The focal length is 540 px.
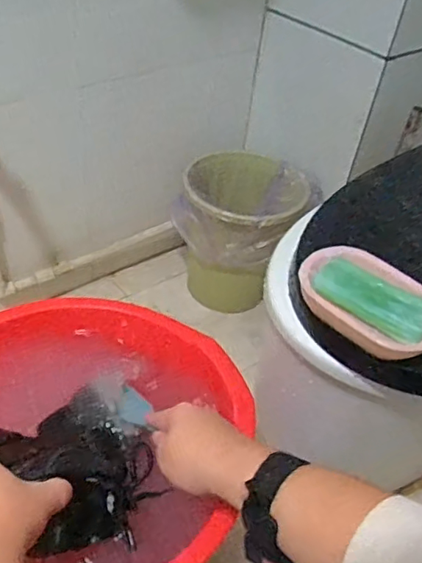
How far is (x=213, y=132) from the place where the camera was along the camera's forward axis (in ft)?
4.008

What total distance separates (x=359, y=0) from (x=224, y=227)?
0.441 meters

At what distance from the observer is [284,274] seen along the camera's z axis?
66.7 centimetres

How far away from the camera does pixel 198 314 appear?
3.981ft

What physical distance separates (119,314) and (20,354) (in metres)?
0.130

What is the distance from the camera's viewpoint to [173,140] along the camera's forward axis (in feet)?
3.847

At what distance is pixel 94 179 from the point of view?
1.084 meters

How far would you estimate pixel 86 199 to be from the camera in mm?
1086

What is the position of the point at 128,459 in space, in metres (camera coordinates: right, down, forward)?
(-0.086, 0.184, 0.550)

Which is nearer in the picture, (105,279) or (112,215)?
(112,215)

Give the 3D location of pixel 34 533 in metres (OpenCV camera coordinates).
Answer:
(-0.131, 0.186, 0.387)

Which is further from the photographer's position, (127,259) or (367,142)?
(127,259)

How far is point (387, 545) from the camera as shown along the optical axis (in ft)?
1.043

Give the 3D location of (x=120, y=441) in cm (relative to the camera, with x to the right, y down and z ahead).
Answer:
(-9.6, 16.9, 56.2)

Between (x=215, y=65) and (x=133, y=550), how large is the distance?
37.09 inches

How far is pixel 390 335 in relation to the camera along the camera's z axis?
1.722 feet

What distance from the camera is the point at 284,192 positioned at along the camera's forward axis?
3.828ft

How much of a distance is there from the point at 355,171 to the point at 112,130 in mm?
479

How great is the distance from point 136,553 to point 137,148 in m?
0.816

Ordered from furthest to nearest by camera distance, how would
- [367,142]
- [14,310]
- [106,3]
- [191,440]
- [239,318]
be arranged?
[239,318]
[367,142]
[106,3]
[14,310]
[191,440]

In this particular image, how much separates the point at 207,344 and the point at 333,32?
2.235ft

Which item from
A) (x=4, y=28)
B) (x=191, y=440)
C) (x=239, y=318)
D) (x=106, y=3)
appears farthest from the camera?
(x=239, y=318)

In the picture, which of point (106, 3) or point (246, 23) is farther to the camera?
point (246, 23)
